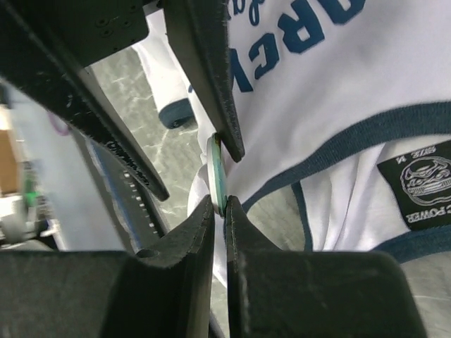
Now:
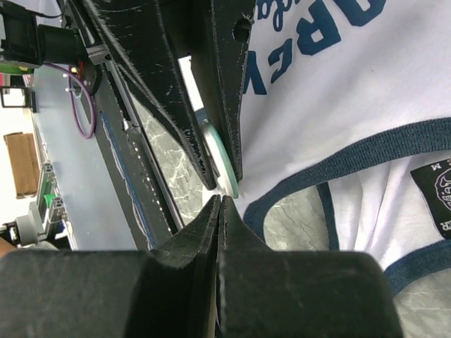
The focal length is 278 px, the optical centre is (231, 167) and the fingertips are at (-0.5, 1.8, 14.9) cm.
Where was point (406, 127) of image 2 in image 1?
[377, 117]
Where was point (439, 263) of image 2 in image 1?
[406, 254]
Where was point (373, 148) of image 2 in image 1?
[349, 140]
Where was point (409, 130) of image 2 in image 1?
[380, 119]
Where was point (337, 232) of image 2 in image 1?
[309, 226]
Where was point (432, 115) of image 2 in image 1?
[401, 103]
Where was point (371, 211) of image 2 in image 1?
[341, 205]
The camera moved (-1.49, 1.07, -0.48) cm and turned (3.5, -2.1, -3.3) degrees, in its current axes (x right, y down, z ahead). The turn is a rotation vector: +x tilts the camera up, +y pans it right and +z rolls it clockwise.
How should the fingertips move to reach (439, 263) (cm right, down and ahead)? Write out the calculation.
Same point in image 1: (406, 254)
Lens distortion: small
With the camera's turn undone = (406, 254) rotated by (-3.5, 2.1, 3.3) degrees = (419, 286)
Parallax in y = 286 − 263 = 23 px
Pixels from centre = 286 − 167 = 119 px
Depth = (focal length × move down − pixels from centre × move ahead) / parallax = (278 × 1.07 − 119 × (-0.48)) / 23 = (297.46 − (-57.12)) / 23 = 354.58 / 23 = 15.4 cm
Right of the camera ≈ 11.7 cm
Down from the camera ≈ 5.4 cm
From the fingertips = (right, down, depth) − fingertips = (11.7, 5.4, 15.4) − (-0.5, 1.8, 14.9) = (12.2, 3.6, 0.5) cm
Between the fingers? no
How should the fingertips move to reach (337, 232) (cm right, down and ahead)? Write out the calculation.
Same point in image 1: (309, 226)
Lens distortion: small
With the camera's turn undone = (309, 226) rotated by (-3.5, 2.1, 3.3) degrees = (317, 250)
Parallax in x = 317 − 337 = -20 px
Pixels from centre = 317 − 231 = 86 px
Depth = (focal length × move right − pixels from centre × move ahead) / parallax = (278 × (-1.49) − 86 × (-0.48)) / (-20) = (-414.22 − (-41.28)) / (-20) = -372.94 / (-20) = 18.6 cm
Right of the camera = (x − centre x) × depth / focal length = (337 − 231) × 18.6 / 278 = 7.1 cm
Down from the camera = (y − centre y) × depth / focal length = (232 − 167) × 18.6 / 278 = 4.3 cm
From the fingertips = (right, down, depth) − fingertips = (7.1, 4.3, 18.6) − (-0.5, 1.8, 14.9) = (7.6, 2.5, 3.7) cm
Between the fingers? no
